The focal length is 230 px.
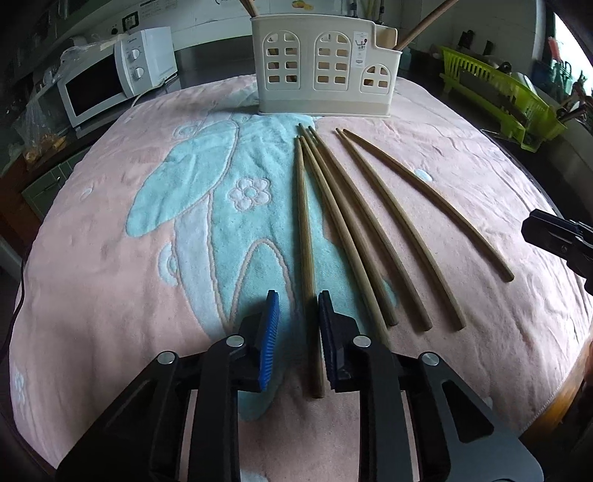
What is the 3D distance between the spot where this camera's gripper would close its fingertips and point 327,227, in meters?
0.057

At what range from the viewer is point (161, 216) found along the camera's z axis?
0.551 ft

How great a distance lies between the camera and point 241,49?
2.391 feet

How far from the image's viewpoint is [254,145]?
0.226 meters

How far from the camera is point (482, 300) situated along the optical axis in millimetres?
123

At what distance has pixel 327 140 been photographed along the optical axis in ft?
0.768

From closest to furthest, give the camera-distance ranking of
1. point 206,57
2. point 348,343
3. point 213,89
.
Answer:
point 348,343 → point 213,89 → point 206,57

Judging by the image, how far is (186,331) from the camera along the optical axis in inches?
4.54

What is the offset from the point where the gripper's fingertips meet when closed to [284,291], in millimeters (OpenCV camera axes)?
(-9, -4, 4)

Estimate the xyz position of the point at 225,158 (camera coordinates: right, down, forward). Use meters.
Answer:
(-0.075, -0.082, 0.214)

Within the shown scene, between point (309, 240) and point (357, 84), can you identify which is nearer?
point (309, 240)

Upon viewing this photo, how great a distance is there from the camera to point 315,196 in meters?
0.181

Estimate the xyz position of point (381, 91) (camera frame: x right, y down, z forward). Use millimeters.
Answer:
(113, -204, 251)

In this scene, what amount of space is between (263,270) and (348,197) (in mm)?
90

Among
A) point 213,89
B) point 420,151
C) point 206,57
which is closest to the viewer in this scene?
point 420,151

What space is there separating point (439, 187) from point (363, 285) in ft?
0.468

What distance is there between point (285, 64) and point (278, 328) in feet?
0.926

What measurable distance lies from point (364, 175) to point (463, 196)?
0.108 m

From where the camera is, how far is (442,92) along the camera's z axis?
551 millimetres

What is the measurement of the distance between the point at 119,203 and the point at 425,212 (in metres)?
0.290

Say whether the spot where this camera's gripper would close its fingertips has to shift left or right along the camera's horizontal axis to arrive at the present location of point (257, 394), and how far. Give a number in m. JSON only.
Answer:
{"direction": "left", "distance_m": 0.021}

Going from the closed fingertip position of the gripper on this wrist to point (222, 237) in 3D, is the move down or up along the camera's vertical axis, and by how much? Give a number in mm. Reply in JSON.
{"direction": "up", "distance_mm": 37}

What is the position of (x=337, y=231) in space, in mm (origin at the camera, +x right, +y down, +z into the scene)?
(27, -6, 159)

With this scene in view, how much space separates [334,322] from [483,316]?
0.121 meters

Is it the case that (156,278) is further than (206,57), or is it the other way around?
(206,57)

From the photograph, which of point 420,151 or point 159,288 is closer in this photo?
point 159,288

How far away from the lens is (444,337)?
0.111 metres
